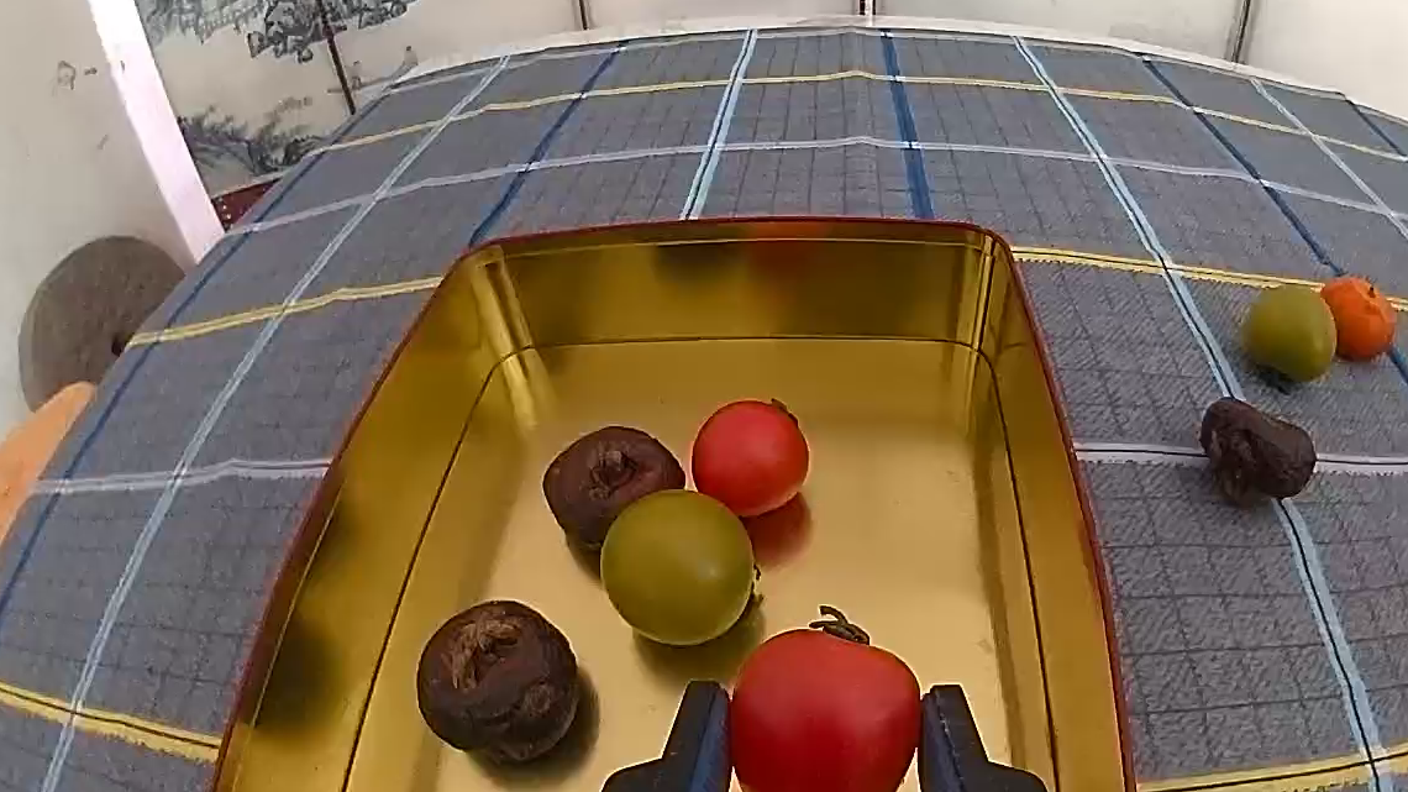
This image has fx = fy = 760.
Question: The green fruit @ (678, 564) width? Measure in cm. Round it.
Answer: 4 centimetres.

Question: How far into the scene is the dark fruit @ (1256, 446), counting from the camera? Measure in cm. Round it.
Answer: 19 centimetres.

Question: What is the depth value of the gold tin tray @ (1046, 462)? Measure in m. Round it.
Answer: 0.18 metres.

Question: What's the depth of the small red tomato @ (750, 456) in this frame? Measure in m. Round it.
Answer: 0.19 metres.

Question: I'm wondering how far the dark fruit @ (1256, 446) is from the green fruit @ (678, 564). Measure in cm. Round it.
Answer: 16 centimetres.

